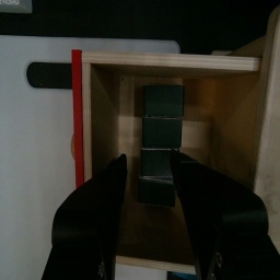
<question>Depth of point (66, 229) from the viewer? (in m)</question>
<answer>0.070</answer>
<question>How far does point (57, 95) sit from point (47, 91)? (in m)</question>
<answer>0.013</answer>
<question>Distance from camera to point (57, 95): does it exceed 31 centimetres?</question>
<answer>no</answer>
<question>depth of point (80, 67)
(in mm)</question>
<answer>110</answer>
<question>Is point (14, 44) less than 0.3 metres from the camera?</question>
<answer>yes</answer>
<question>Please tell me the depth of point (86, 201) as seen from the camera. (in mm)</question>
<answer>79</answer>
